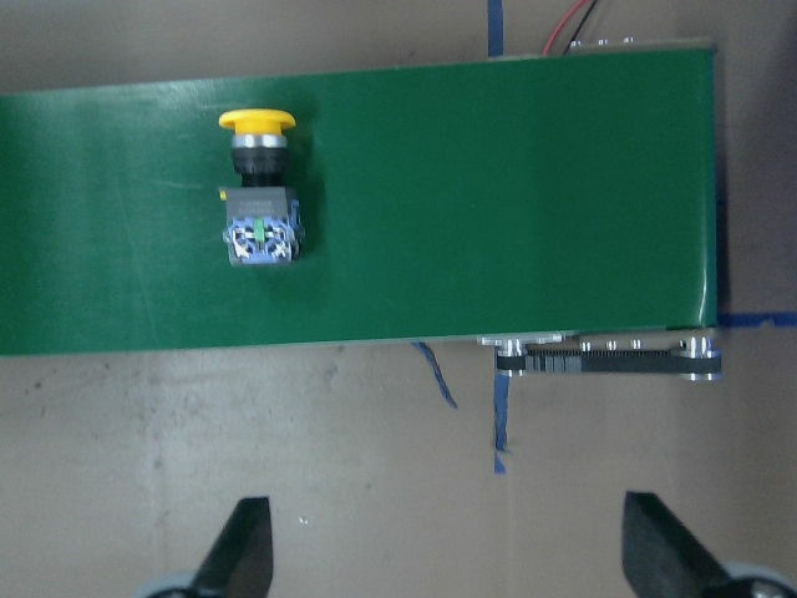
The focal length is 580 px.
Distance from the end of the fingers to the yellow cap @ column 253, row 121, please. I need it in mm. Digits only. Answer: 229
